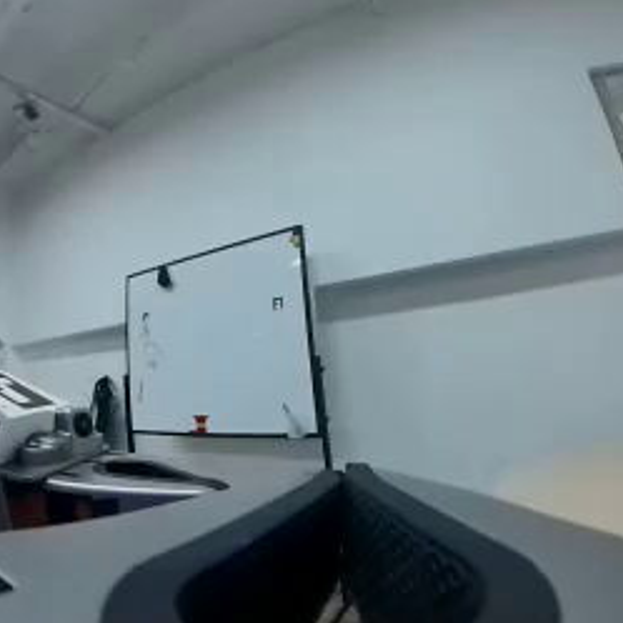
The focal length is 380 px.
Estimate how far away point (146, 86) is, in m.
2.26
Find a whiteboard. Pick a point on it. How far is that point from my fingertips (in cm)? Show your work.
Where the fingertips would meet: pixel (330, 465), depth ≈ 10.7 cm
Whiteboard: pixel (221, 349), depth ≈ 170.0 cm
Forward = object depth − fingertip depth = 170.0 − 10.7 = 159.3 cm
Right of the fingertips ≈ -61.4 cm
Down from the fingertips ≈ 23.3 cm
Total distance = √(forward² + right² + down²) = √(159.3² + (-61.4)² + 23.3²) = 172.3 cm
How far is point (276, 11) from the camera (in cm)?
188.1
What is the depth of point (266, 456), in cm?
185.6
